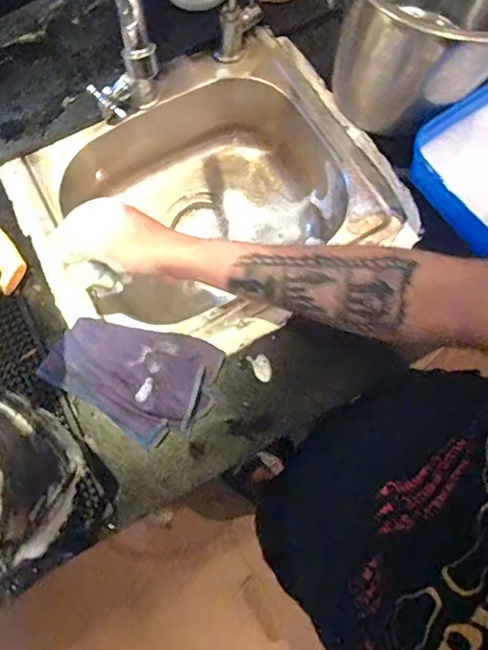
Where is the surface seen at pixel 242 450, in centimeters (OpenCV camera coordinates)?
(-0.5, 11.6, 53.9)

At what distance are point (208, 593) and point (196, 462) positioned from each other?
40.51 inches

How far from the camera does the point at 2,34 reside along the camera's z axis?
23.33 inches

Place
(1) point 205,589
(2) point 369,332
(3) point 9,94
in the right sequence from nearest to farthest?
(2) point 369,332, (3) point 9,94, (1) point 205,589

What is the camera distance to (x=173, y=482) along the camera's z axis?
0.528 metres

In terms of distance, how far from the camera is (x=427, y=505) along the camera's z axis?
38.5 centimetres

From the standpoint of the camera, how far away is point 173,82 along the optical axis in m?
0.617

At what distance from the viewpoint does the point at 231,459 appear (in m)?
0.536

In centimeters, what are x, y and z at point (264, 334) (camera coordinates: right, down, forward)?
(1.9, 0.5, 55.4)

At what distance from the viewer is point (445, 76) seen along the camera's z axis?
1.625 feet

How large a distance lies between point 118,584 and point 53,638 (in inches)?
6.81

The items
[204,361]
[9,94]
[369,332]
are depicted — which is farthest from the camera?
[9,94]

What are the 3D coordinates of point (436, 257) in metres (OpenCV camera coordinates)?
(0.153, -0.059, 0.435)

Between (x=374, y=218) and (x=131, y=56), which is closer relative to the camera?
(x=131, y=56)

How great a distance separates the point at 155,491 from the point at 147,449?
38 mm

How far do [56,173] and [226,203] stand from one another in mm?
251

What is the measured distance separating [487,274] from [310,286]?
13.2 centimetres

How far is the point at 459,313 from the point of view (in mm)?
419

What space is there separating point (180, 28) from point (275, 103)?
0.171 metres

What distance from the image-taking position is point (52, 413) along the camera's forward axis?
0.519 m

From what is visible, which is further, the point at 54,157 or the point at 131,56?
the point at 54,157

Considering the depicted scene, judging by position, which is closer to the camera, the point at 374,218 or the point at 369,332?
the point at 369,332

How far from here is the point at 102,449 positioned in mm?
526
